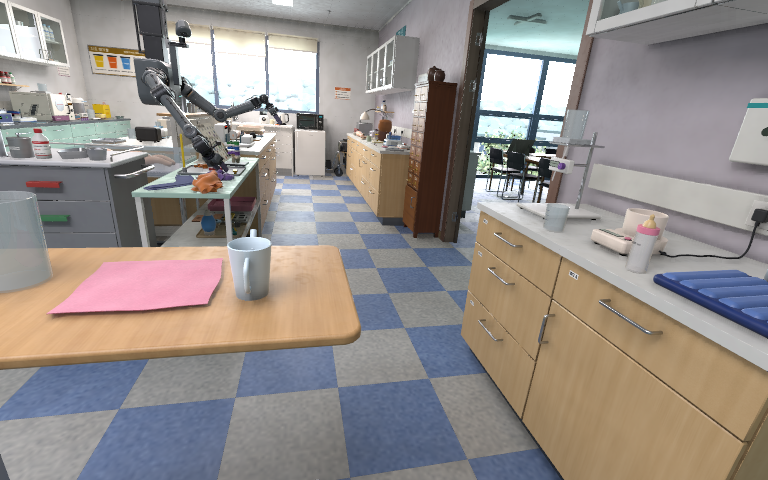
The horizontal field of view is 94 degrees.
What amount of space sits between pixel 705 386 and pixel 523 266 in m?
0.690

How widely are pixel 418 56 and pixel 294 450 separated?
4.525 metres

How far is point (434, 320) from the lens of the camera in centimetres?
231.1

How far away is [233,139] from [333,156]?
378.1 cm

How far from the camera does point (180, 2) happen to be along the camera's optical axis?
19.116 feet

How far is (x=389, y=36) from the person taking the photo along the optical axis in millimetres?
6017

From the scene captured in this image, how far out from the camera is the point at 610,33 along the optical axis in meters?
1.417

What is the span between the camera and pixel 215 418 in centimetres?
147.9

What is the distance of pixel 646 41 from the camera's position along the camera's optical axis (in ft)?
4.924

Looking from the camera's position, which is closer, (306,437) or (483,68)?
(306,437)

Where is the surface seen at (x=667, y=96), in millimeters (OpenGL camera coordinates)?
(1158, 586, -1476)

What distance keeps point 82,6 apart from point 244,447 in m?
7.623

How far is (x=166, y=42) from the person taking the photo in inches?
92.13

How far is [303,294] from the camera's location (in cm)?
66.2

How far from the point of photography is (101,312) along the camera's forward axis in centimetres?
56.3

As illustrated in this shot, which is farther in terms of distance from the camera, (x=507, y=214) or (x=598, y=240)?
(x=507, y=214)

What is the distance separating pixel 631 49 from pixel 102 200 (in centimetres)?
259.3

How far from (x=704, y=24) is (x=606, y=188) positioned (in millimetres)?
706

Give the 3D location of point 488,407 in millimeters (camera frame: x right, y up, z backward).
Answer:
(474, -759, -1638)

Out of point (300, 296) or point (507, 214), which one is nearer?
point (300, 296)

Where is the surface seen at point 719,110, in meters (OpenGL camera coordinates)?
(1.201, 0.464, -1.294)

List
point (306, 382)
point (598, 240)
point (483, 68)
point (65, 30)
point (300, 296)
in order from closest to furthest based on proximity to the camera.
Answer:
1. point (300, 296)
2. point (598, 240)
3. point (306, 382)
4. point (65, 30)
5. point (483, 68)

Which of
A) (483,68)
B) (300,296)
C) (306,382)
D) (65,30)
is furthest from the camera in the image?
(483,68)
